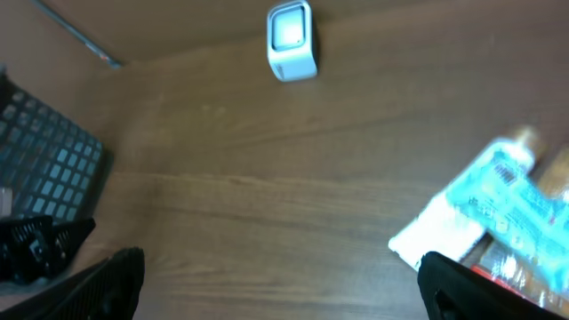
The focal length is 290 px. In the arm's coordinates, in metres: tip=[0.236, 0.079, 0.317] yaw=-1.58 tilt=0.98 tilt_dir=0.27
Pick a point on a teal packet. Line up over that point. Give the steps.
Teal packet: at (524, 218)
Where the gripper would land: (382, 301)
Gap right in the image ≈ 0.156 m
Gap up in the image ≈ 0.071 m
Image right, in the arm's axes = (cos(yaw), sin(yaw)) = (cos(-1.58), sin(-1.58)) = (-0.009, -1.000)
Image up, in the arm's axes = (-sin(yaw), cos(yaw)) = (1.000, -0.009)
Move = gap right × image right + gap up × image up = 0.156 × (-0.009, -1.000) + 0.071 × (1.000, -0.009) = (0.070, -0.157) m
Target = tip + move = (0.236, 0.079) + (0.070, -0.157) = (0.306, -0.078) m
Length of the move = √(0.070² + (-0.157)²) = 0.172 m
Lined up before moving (within 0.02 m)? 0.172 ≥ 0.02, so no
